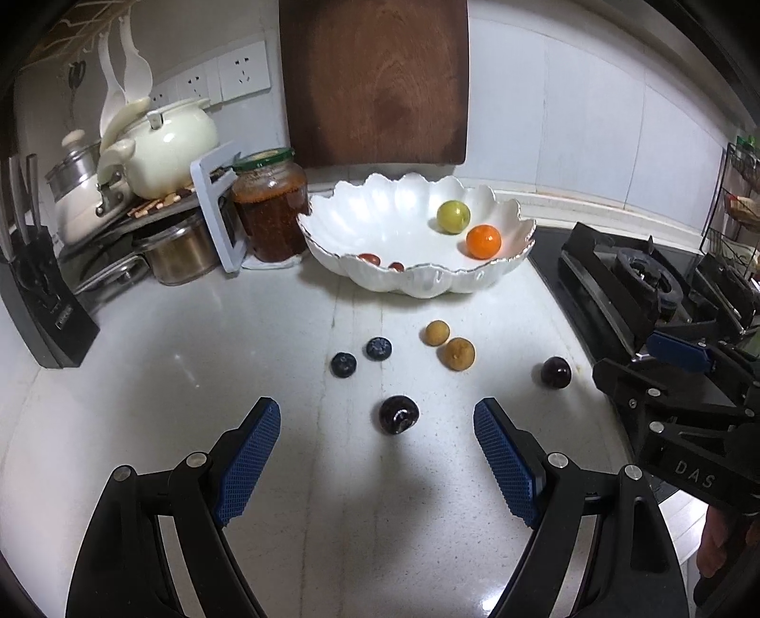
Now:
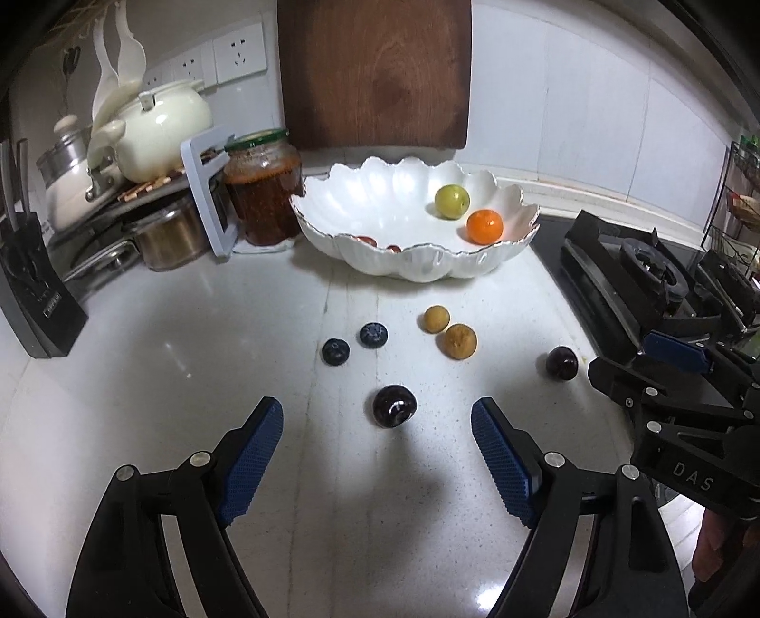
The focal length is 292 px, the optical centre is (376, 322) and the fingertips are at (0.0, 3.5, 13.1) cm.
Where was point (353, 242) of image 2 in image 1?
[358, 262]
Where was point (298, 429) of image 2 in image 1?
[309, 437]
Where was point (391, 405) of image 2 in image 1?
[395, 414]
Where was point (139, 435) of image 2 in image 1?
[147, 442]
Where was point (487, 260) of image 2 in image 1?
[484, 277]
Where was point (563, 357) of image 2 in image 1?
[556, 367]
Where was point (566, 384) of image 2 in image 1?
[560, 393]
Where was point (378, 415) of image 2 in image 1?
[384, 423]
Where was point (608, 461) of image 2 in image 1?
[603, 464]
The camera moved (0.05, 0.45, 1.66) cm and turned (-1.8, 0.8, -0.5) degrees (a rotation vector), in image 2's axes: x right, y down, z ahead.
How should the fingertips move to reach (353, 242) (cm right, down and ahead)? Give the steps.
Same point in image 1: (358, 262)
Lens distortion: too large to triangulate
Depth ~ 22.4 cm
Right of the camera ~ -1.8 cm
Down from the camera ~ -6.3 cm
Offset = (right, down, depth) - fingertips = (-1.8, -6.3, 22.4) - (0.0, 3.5, 13.1) = (-1.8, -9.8, 9.3) cm
Would closing now pinch that exact spot? no
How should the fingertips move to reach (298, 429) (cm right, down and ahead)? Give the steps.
Same point in image 1: (309, 437)
Lens distortion: small
With the camera's turn undone = (309, 437) rotated by (1.8, -0.8, 0.5) degrees = (305, 426)
Disparity in x = 305 - 298 = 7 px, too small to triangulate
Depth ~ 18.9 cm
Right of the camera ~ -5.4 cm
Down from the camera ~ 7.5 cm
Offset = (right, down, depth) - fingertips = (-5.4, 7.5, 18.9) - (0.0, 3.5, 13.1) = (-5.4, 4.0, 5.8) cm
Would closing now pinch that exact spot? no
